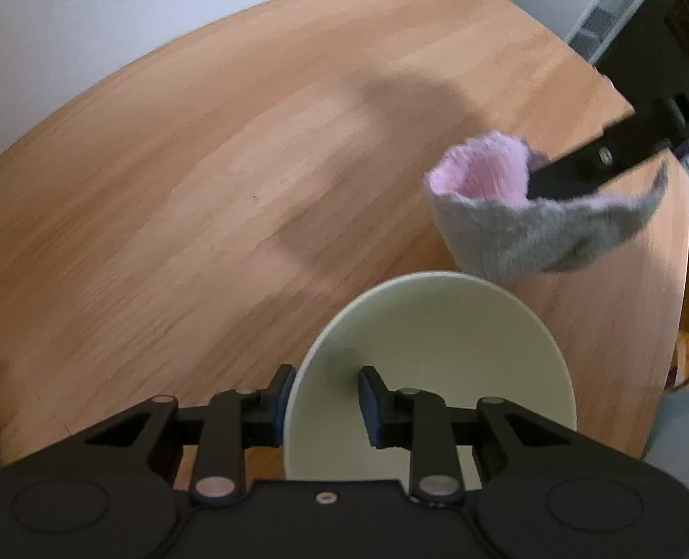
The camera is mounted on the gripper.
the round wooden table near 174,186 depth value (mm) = 215
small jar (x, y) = Small jar not visible
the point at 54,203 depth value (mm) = 192
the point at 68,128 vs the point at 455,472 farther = point at 68,128
